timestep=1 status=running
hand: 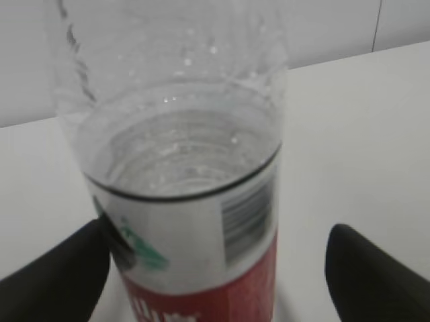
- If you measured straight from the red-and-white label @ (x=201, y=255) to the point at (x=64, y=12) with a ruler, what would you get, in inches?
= 13.1
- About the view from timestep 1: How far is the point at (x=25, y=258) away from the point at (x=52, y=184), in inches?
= 3.0
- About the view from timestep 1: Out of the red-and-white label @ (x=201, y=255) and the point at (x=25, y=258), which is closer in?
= red-and-white label @ (x=201, y=255)
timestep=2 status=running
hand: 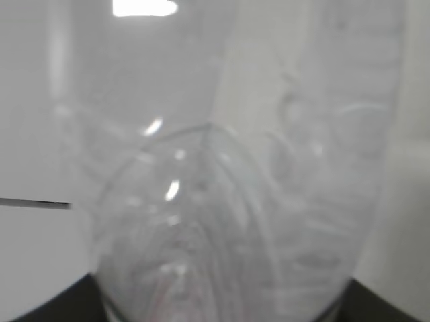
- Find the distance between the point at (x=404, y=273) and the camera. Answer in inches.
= 7.5
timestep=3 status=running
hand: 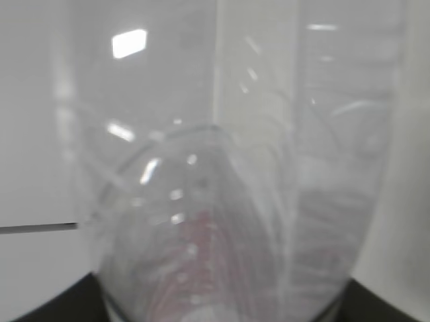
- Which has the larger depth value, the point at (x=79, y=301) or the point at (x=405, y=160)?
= point at (x=405, y=160)
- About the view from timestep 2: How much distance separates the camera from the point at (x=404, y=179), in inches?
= 7.8
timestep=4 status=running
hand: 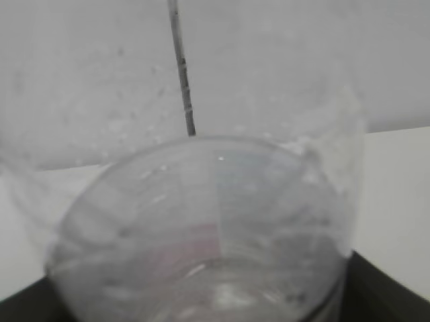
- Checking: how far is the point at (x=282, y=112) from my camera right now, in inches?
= 13.5
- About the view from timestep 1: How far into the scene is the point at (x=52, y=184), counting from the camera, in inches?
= 10.9
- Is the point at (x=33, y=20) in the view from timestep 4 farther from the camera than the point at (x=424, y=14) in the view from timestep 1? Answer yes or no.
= No.
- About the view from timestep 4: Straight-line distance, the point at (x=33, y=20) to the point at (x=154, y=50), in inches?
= 4.1
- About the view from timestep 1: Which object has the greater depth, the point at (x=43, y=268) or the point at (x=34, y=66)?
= point at (x=34, y=66)
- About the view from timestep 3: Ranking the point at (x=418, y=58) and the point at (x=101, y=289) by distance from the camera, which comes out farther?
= point at (x=418, y=58)
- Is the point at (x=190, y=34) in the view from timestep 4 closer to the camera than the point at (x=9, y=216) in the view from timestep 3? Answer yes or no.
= Yes.
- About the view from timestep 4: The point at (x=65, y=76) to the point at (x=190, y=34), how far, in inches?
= 4.9
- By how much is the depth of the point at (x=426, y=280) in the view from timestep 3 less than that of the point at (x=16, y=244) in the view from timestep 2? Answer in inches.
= 6.4
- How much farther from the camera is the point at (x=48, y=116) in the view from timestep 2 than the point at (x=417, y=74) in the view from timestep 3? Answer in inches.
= 5.7
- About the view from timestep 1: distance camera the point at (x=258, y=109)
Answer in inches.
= 14.0
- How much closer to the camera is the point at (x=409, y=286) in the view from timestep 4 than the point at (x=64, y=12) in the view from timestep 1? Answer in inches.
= 5.9
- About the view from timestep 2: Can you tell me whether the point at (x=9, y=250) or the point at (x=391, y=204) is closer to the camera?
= point at (x=391, y=204)
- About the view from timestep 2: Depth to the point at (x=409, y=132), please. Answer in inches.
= 7.8
